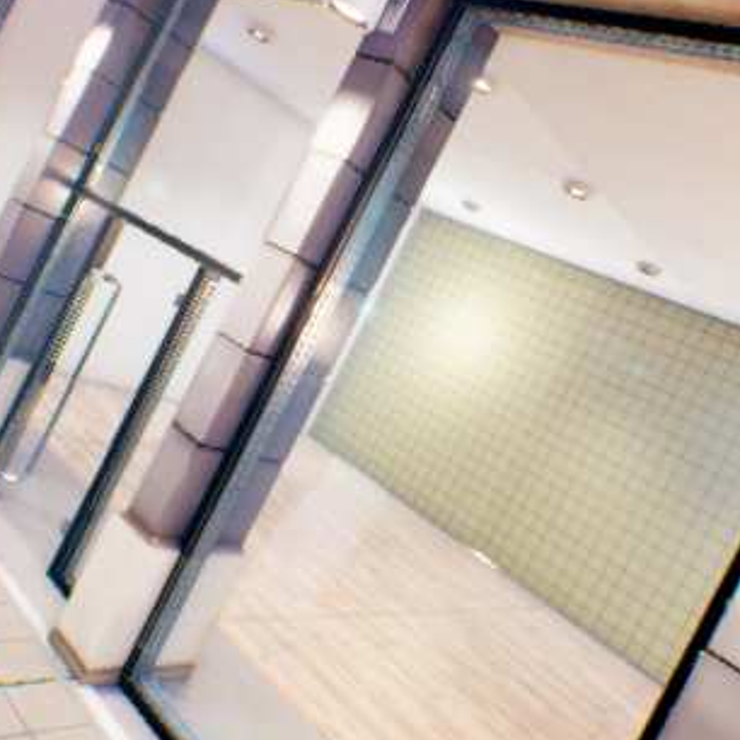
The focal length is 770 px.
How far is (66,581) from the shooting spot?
16.5 feet

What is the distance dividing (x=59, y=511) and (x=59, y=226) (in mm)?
2213

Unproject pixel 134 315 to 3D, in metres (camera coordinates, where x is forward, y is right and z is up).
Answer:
(10.30, -3.09, 0.73)

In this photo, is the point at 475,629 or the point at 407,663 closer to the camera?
the point at 407,663

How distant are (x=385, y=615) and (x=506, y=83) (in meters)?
4.78

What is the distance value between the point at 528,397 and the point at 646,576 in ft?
9.55

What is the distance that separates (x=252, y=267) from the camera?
4291 millimetres

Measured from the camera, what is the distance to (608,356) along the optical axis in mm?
10710

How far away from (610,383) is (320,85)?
18.2 ft

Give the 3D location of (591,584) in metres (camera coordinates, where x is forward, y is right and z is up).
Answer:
(10.18, 2.92, -2.79)

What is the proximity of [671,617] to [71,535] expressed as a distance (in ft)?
24.3

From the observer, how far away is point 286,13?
21.4 feet

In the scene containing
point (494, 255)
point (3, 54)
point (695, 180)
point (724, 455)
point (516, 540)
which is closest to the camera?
point (695, 180)

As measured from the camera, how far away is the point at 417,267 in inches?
512

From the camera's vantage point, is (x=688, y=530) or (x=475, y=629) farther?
(x=688, y=530)

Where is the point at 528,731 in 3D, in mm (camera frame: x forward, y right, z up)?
(6372, 1298, -2920)

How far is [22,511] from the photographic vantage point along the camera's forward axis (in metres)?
5.80

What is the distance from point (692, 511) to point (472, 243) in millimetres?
5315

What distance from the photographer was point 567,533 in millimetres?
10511

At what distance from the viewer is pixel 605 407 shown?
10572 millimetres

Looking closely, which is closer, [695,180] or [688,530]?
[695,180]

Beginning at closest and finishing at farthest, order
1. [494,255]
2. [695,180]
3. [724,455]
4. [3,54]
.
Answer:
1. [695,180]
2. [3,54]
3. [724,455]
4. [494,255]

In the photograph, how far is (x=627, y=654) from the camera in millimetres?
9731
